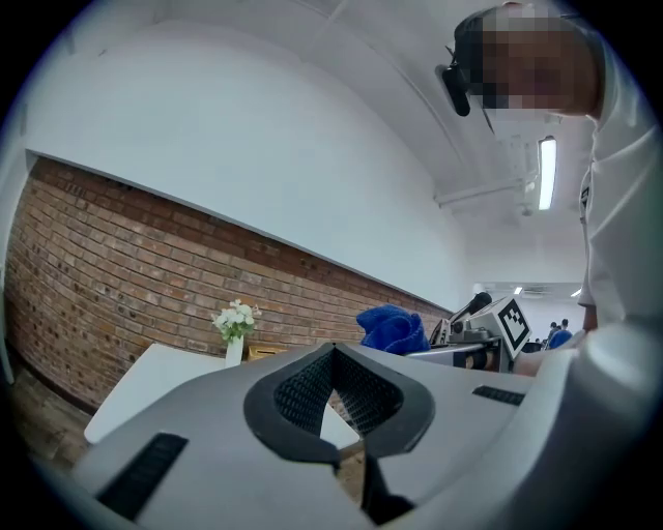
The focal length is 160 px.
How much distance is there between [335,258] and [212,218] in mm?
679

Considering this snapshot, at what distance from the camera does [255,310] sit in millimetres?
701

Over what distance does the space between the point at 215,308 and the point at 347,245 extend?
79.4cm

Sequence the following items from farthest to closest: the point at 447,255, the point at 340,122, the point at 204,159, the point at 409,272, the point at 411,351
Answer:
the point at 447,255 → the point at 409,272 → the point at 340,122 → the point at 204,159 → the point at 411,351

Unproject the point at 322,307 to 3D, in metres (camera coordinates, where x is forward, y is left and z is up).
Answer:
(0.999, 0.059, -0.261)

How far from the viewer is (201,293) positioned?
2.047 ft

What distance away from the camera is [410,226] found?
4.526 ft

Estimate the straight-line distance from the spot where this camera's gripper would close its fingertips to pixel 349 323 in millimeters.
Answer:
1080

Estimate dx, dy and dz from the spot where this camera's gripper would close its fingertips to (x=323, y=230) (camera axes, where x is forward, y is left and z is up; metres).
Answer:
(0.736, 0.052, 0.259)

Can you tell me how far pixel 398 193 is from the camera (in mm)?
1294

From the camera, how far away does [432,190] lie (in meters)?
1.80

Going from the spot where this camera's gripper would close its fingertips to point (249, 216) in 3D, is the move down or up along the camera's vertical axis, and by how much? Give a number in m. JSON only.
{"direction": "up", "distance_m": 0.279}

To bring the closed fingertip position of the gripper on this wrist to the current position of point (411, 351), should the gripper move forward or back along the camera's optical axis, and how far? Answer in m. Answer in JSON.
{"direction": "forward", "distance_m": 0.037}

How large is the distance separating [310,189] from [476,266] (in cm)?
384.1

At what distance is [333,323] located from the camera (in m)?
1.04

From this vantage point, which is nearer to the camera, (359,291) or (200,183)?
(200,183)

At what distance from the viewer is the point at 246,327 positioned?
0.60 metres

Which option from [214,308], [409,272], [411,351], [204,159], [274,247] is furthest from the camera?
[409,272]

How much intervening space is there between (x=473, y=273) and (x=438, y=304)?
6.917 ft

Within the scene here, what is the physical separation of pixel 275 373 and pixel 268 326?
2.785 ft

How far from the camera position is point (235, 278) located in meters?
0.72

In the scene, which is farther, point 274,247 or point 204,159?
point 274,247

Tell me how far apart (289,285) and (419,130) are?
2.10 metres

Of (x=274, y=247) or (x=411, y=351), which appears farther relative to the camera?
(x=274, y=247)

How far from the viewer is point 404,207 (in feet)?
4.38

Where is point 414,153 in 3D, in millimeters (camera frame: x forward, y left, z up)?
(1598, -1052, 1449)

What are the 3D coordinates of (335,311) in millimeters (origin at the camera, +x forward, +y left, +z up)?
(1053, -23, -297)
